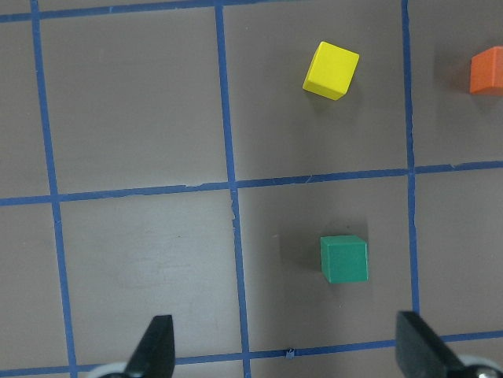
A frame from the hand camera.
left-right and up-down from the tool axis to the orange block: Right: 27.7 centimeters and up: 17.3 centimeters.
